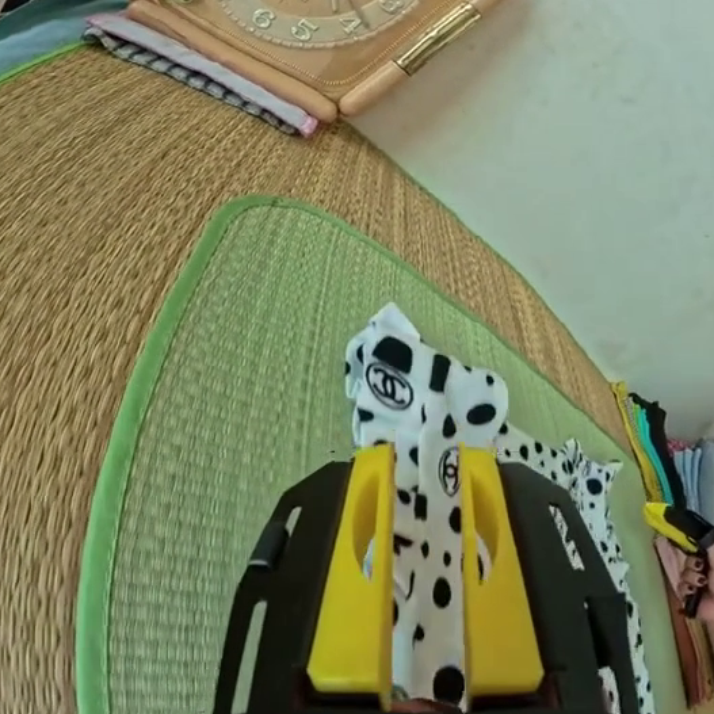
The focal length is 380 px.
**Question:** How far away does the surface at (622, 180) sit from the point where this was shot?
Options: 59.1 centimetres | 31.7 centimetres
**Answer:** 59.1 centimetres

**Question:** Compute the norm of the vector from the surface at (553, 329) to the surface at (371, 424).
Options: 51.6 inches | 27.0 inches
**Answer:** 27.0 inches

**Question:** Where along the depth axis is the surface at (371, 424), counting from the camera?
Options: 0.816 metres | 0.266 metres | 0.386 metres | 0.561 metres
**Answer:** 0.266 metres

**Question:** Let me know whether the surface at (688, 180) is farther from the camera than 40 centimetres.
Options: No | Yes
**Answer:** Yes

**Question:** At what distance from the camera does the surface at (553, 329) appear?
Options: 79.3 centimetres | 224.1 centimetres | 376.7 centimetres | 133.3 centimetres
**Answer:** 79.3 centimetres

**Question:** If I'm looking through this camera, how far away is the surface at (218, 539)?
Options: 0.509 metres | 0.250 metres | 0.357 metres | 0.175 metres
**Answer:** 0.175 metres

